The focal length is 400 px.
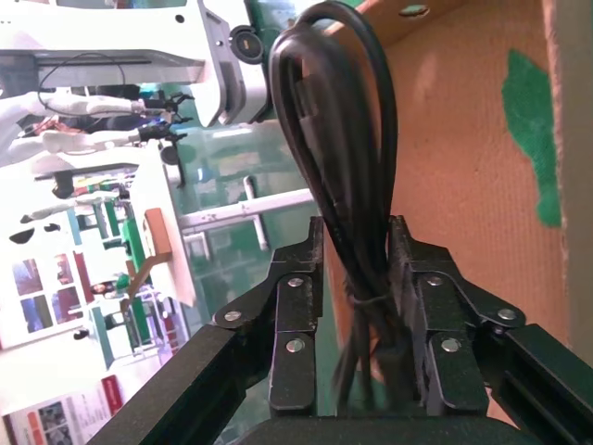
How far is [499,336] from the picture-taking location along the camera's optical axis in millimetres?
99

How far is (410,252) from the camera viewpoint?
5.27 inches

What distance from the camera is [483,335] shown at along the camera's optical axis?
0.104 meters

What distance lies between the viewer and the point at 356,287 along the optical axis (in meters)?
0.153

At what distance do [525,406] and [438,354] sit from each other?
27mm

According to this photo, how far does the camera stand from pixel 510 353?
9.6cm

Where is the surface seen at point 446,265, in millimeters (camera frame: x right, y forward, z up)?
(48, 126, -14)

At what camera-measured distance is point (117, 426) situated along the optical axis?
8.0 cm

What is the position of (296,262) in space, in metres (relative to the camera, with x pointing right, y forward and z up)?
(0.000, 0.132, -0.013)

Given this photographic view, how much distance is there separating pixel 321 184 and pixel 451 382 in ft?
0.280

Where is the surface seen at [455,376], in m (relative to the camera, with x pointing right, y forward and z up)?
(0.035, 0.084, -0.034)

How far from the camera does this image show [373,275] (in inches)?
5.88

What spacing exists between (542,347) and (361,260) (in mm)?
69

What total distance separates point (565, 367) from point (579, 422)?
0.037 feet

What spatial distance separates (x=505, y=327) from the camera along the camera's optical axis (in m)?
0.098

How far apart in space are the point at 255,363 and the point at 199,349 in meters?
0.020

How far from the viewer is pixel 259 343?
112mm

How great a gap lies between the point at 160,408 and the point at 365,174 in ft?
0.307
